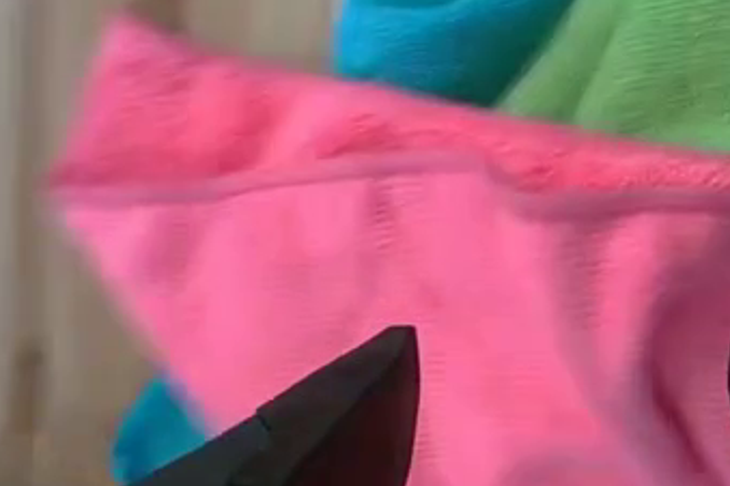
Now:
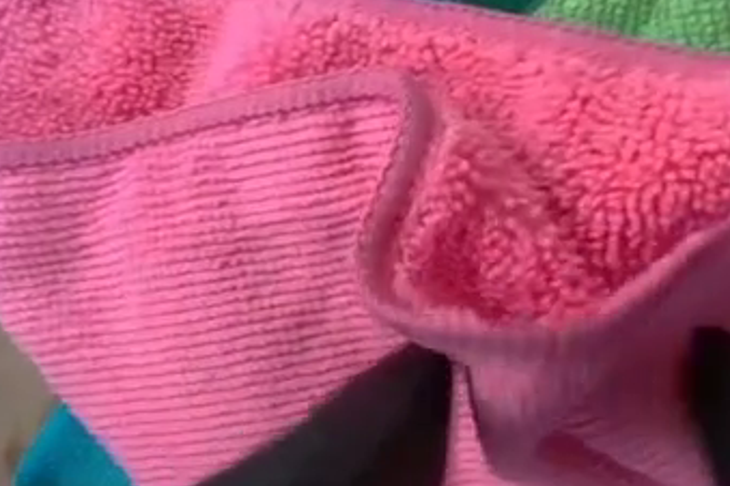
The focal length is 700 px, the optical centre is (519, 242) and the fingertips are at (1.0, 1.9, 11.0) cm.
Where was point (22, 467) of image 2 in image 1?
[119, 434]
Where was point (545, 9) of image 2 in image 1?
[504, 107]
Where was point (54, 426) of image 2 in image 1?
[144, 401]
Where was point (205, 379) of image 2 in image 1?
[273, 355]
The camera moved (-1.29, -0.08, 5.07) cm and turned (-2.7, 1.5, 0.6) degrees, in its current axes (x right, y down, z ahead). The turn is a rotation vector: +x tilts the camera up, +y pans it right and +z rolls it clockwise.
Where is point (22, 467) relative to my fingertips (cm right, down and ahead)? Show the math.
Match in image 1: (119, 434)
Lens distortion: small
Corrected for the turn = (119, 434) rotated by (2.7, -1.5, -0.6) degrees = (101, 406)
Shift in x = 101 - 22 = 79 px
Pixels from centre = 101 - 519 = -418 px
Depth = (focal length * move right - pixels from centre * move ahead) / shift = (700 * (-1.29) - (-418) * 5.07) / 79 = (-903 - (-2119.26)) / 79 = 1216.26 / 79 = 15.4 cm
Right of the camera: about -11.1 cm
Down from the camera: about 5.0 cm
Offset = (right, down, depth) - fingertips = (-11.1, 5.0, 15.4) - (1.0, 1.9, 11.0) = (-12.1, 3.1, 4.4) cm
Between the fingers? no
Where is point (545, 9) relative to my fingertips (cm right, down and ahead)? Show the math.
Match in image 1: (504, 107)
Lens distortion: small
Corrected for the turn = (504, 107) rotated by (2.7, -1.5, -0.6) degrees = (484, 73)
Shift in y = 73 - 9 = 64 px
Pixels from centre = 73 - 242 = -169 px
Depth = (focal length * move down - pixels from centre * move ahead) / shift = (700 * (-0.08) - (-169) * 5.07) / 64 = (-56 - (-856.83)) / 64 = 800.83 / 64 = 12.5 cm
Right of the camera = (x - centre x) * depth / focal length = (545 - 519) * 12.5 / 700 = 0.5 cm
Down from the camera = (y - centre y) * depth / focal length = (9 - 242) * 12.5 / 700 = -4.2 cm
Offset = (right, down, depth) - fingertips = (0.5, -4.2, 12.5) - (1.0, 1.9, 11.0) = (-0.5, -6.1, 1.5) cm
Between the fingers? no
